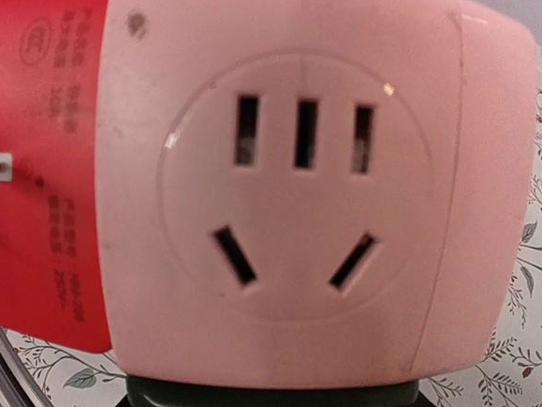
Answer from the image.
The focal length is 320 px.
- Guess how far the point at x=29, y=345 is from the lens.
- Close to 19.6 centimeters.
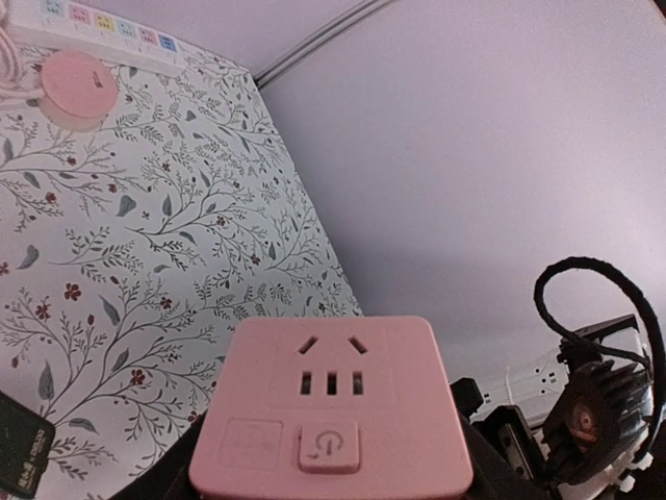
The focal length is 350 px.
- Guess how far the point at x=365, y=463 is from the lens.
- Close to 6.2 centimeters.
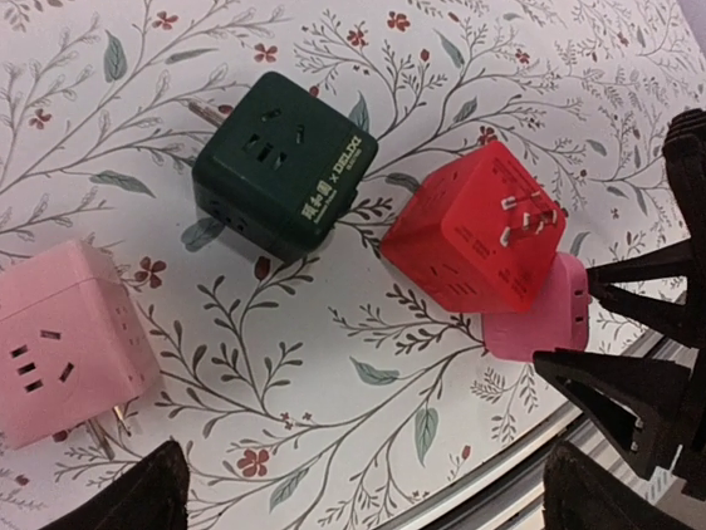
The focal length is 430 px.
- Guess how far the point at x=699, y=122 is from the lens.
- Close to 9.2 centimeters.
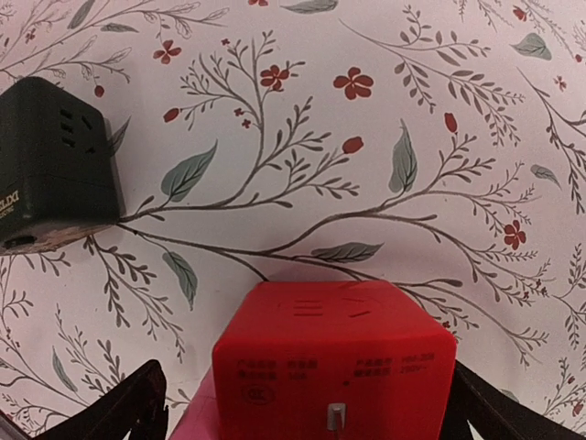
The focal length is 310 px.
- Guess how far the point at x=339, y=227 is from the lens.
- Close to 12.8 centimeters.
